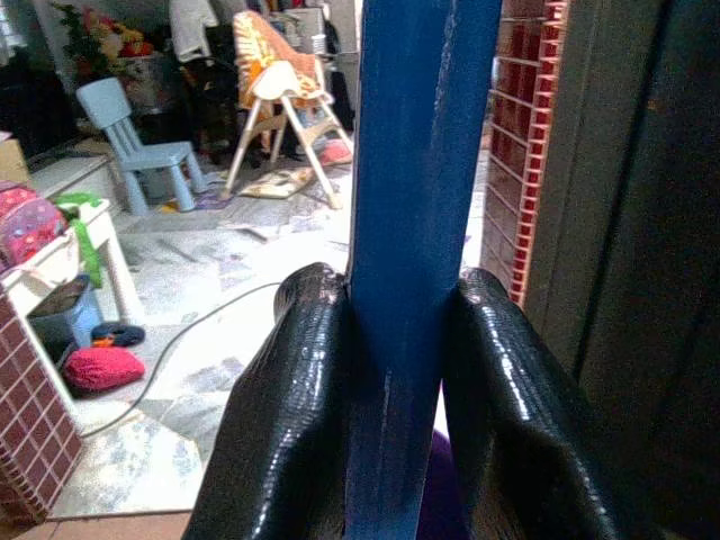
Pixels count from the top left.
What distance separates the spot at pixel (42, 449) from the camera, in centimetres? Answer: around 91.2 cm
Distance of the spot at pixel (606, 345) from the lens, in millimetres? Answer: around 734 mm
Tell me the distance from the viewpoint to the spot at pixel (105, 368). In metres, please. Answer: around 1.181 m
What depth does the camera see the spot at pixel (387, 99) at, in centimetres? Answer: around 6.8 cm
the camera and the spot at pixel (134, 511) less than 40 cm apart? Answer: no
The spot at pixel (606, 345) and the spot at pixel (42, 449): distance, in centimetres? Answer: around 107.6 cm
